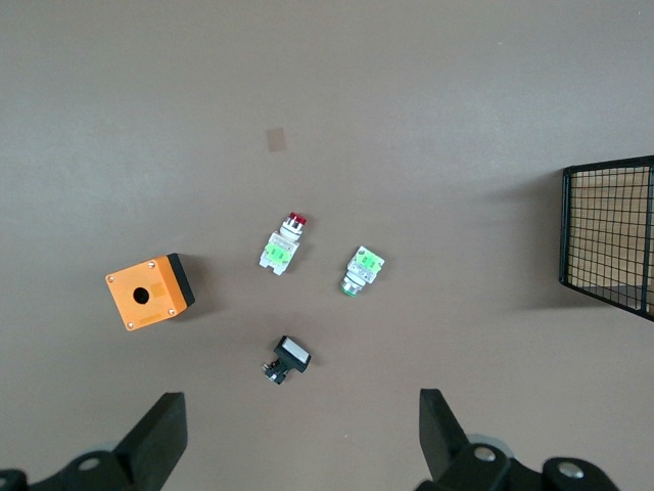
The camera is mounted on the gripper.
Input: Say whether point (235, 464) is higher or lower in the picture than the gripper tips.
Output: Lower
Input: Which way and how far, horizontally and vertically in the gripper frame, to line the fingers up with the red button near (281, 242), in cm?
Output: Left: 5.4 cm / up: 4.0 cm
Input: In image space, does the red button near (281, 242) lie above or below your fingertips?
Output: Above
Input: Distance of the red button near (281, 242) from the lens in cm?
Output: About 52.2 cm
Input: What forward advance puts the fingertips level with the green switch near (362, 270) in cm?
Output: About 35.9 cm
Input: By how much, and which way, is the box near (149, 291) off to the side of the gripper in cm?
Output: Left: 21.9 cm
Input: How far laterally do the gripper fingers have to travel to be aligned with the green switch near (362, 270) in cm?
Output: Right: 5.2 cm
